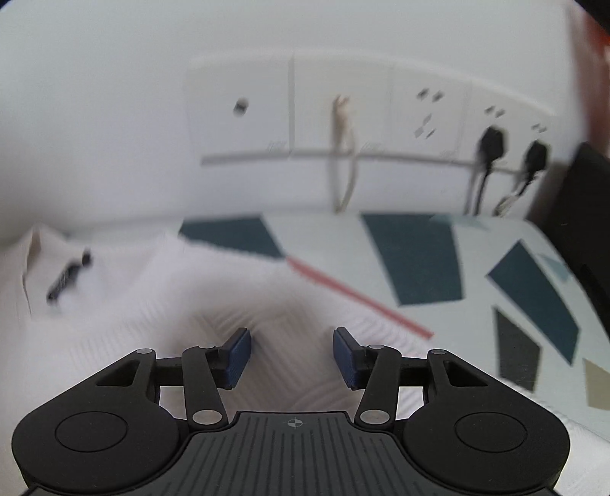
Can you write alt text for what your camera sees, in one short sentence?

A black gripper reaches toward crumpled white fabric on a geometric-patterned cover beside a wall with sockets.

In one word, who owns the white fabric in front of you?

Unknown

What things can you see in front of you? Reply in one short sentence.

I see rumpled white fabric, a cover with geometric shapes, a row of wall sockets, black plugs, a pale cord and my black gripper.

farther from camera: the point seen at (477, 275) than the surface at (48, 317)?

Yes.

